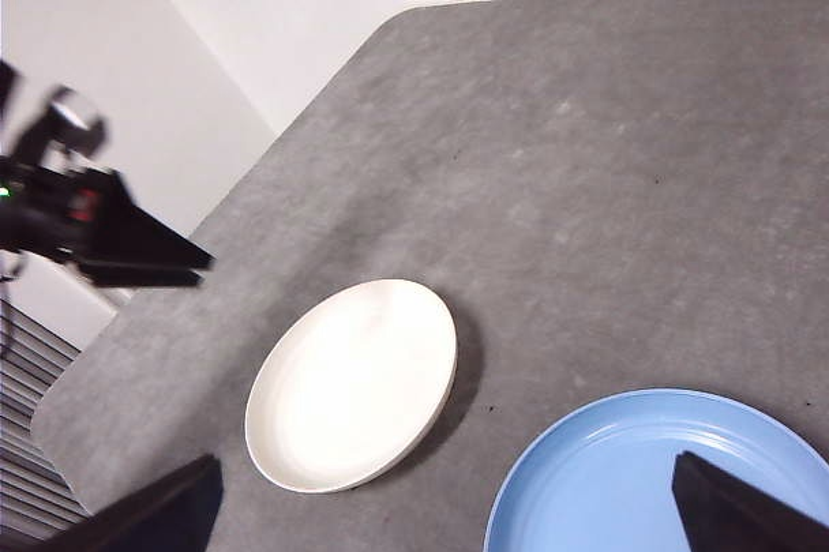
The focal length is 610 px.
Direction check: does moving the white plate at (352, 386) to the blue plate at (655, 524) mean going left or right in the image?
Answer:
Right.
To bring the blue plate at (655, 524) over to the white plate at (352, 386), does the robot need to move it down or up in the image?
Answer:
Up.
Does moving the white plate at (352, 386) to where the blue plate at (655, 524) is mean moving it farther from the camera or closer to the camera?
Answer:
Closer.
